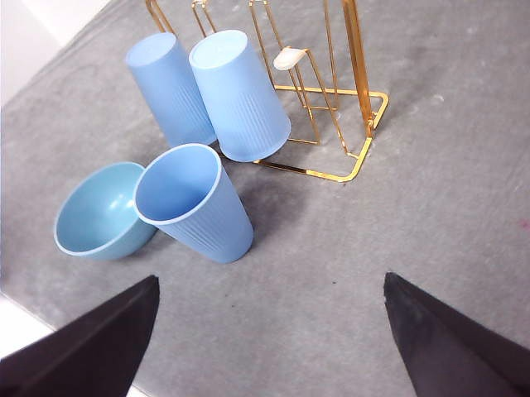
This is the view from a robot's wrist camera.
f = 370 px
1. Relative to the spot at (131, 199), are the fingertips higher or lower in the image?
The fingertips are lower in the image.
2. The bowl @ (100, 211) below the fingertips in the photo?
No.
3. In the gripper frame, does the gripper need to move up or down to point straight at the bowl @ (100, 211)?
Shift down.
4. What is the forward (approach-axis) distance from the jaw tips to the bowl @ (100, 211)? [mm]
About 301 mm along the axis.
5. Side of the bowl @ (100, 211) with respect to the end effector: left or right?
Left, no doubt.
